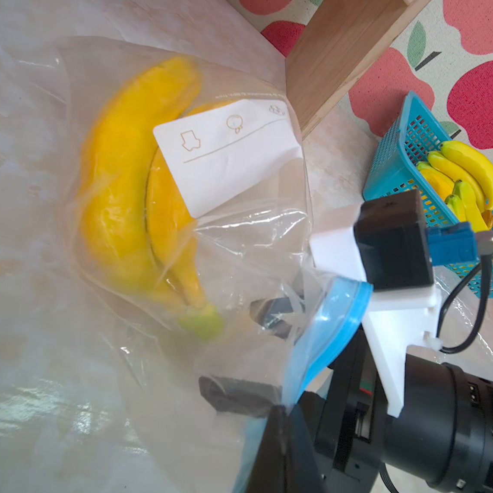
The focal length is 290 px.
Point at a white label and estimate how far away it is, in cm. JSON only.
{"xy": [226, 146], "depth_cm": 16.2}
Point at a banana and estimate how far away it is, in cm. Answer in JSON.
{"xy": [456, 150], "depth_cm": 54.2}
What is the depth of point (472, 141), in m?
0.644
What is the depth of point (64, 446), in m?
0.170
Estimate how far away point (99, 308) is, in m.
0.207
